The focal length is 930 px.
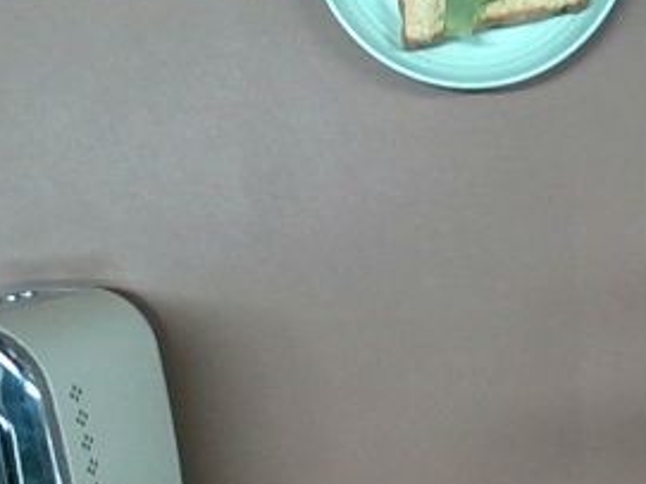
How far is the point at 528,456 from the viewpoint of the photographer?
23.72 inches

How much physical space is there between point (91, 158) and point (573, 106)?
1.025 ft

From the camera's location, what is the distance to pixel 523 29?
582mm

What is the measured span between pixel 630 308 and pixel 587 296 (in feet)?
0.097

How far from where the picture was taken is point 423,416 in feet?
2.011

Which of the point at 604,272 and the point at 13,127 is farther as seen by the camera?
the point at 13,127

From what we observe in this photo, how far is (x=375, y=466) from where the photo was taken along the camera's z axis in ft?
2.034

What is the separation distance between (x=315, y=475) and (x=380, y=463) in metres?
0.045

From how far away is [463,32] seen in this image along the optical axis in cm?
57.2

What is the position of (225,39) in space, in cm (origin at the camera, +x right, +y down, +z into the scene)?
(-5.9, -12.6, 62.2)

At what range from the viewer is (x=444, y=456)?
0.612 metres

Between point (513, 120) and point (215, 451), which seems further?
point (215, 451)

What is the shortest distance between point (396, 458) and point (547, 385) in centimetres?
11.4

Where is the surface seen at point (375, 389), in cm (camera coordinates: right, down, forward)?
(3.5, 9.9, 61.7)

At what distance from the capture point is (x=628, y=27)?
580 mm

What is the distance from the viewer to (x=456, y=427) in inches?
24.00

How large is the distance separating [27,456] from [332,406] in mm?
216

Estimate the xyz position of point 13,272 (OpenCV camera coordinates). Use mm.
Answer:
(-201, 23, 654)

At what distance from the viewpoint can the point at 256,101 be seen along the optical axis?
621mm

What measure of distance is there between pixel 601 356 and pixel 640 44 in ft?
0.662
